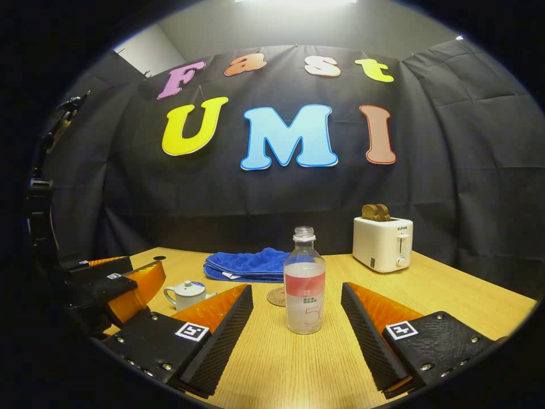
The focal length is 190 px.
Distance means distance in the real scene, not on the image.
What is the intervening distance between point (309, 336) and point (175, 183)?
2.422ft

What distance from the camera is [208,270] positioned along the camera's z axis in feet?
1.52

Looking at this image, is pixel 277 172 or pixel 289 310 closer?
pixel 289 310

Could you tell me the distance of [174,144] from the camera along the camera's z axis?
26.61 inches

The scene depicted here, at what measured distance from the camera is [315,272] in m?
0.21

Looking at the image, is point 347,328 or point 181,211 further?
point 181,211

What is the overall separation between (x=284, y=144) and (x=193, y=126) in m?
0.42

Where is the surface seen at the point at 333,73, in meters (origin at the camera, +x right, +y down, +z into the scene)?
(0.268, -0.741, 0.644)

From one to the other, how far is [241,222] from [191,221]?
0.21m

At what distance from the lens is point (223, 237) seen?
2.238ft

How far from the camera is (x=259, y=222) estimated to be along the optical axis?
2.170 feet

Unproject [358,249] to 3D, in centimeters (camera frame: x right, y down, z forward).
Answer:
(28.0, 16.7, 53.9)

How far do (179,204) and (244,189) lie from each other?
293 millimetres

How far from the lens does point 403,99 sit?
581 millimetres

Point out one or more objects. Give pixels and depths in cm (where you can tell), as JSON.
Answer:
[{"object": "water bottle", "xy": [305, 282]}, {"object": "teapot", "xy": [185, 293], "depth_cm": 24.7}, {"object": "coaster", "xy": [275, 296], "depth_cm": 34.7}, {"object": "white toaster", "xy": [383, 242], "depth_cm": 40.3}]

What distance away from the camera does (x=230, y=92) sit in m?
0.69

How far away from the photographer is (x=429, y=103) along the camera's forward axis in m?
0.52

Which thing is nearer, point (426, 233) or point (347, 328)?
point (347, 328)
